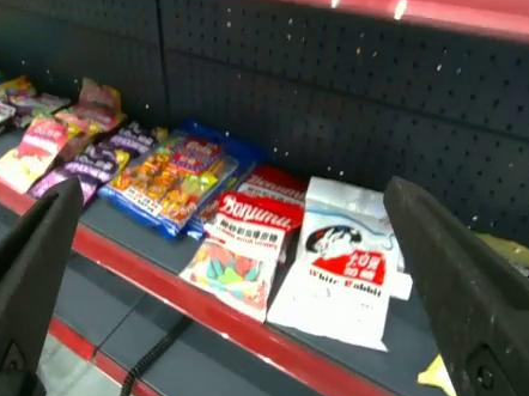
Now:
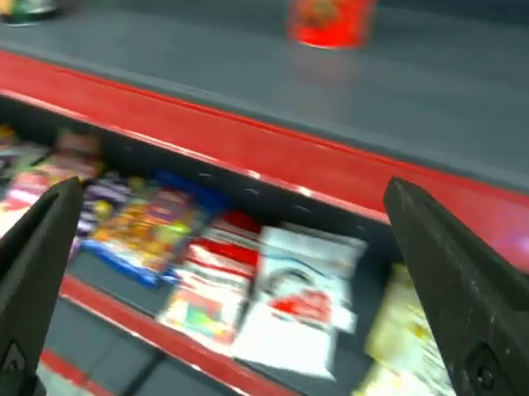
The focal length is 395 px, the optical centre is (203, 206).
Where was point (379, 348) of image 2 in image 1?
hidden
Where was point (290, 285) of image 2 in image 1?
[338, 243]
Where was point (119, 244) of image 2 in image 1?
[138, 193]
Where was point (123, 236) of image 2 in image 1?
[143, 185]
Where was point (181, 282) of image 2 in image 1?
[209, 237]
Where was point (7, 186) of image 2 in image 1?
[22, 133]
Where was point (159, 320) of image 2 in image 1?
[183, 277]
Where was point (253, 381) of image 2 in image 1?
[287, 350]
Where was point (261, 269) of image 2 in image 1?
[303, 225]
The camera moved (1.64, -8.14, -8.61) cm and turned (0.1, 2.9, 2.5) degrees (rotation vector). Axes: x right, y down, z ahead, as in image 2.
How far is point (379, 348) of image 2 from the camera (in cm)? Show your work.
Same point in image 1: hidden, so can't triangulate
Depth ≈ 58.0 cm
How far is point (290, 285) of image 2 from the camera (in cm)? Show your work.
Same point in image 1: (338, 243)
Lens distortion: small
Without the rotation = (338, 243) rotated by (-0.1, -2.9, -2.5) degrees = (318, 238)
Shift in y = 238 - 285 = -47 px
Pixels from centre = 238 - 206 = 32 px
Depth = (focal length · move down - pixels from centre · move ahead) / shift = (395 · (-8.14) - 32 · (-8.61)) / (-47) = (-3215.3 - (-275.52)) / (-47) = -2939.78 / (-47) = 62.5 cm
